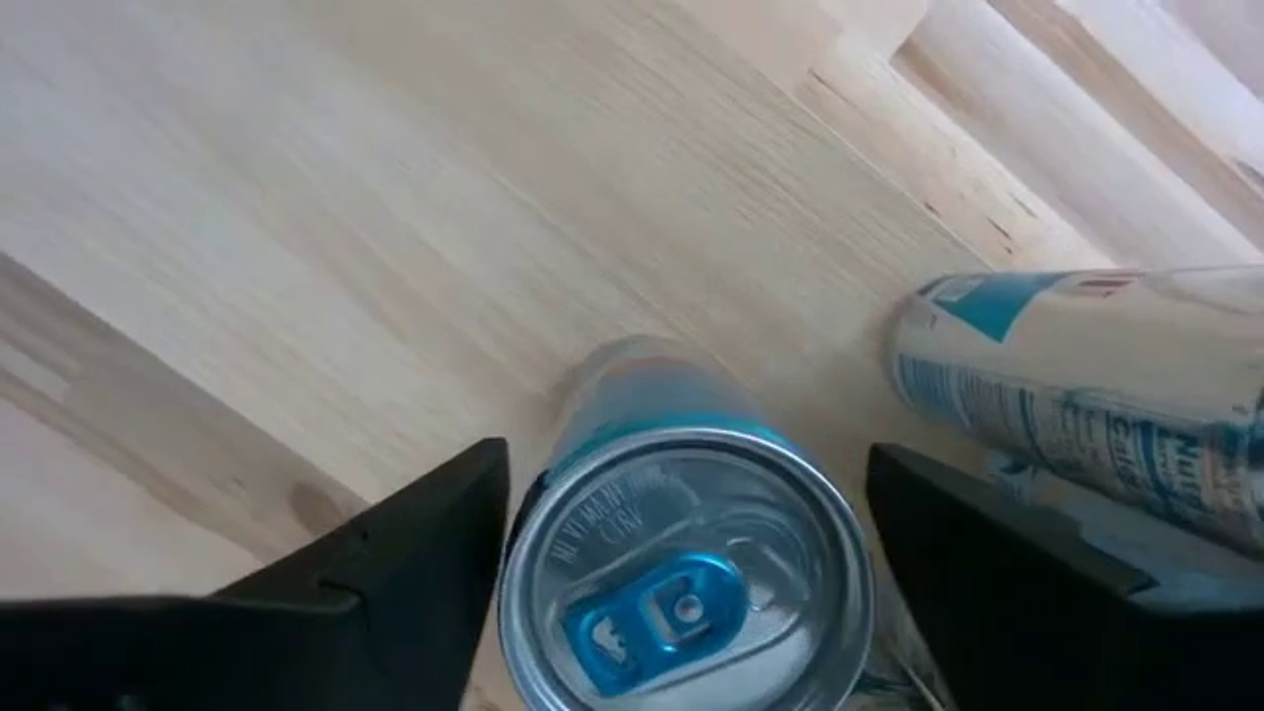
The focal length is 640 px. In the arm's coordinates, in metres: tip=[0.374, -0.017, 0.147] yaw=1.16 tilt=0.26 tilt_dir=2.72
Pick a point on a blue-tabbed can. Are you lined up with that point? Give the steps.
Blue-tabbed can: pixel (680, 573)
Where the gripper would land: (706, 463)
Gap right in the image ~ -0.005 m
Gap up in the image ~ -0.009 m
Image right, in the arm's axes = (cos(yaw), sin(yaw)) = (cos(1.16), sin(1.16)) = (0.399, 0.917)
Image up, in the arm's axes = (-sin(yaw), cos(yaw)) = (-0.917, 0.399)
Move = gap right * image right + gap up * image up = -0.005 * (0.399, 0.917) + (-0.009) * (-0.917, 0.399) = (0.006, -0.008) m
Target = tip + move = (0.374, -0.017) + (0.006, -0.008) = (0.380, -0.025) m
Distance to move = sqrt(0.006**2 + (-0.008)**2) = 0.010 m
Lined up (within 0.02 m)? 0.010 < 0.02, so yes
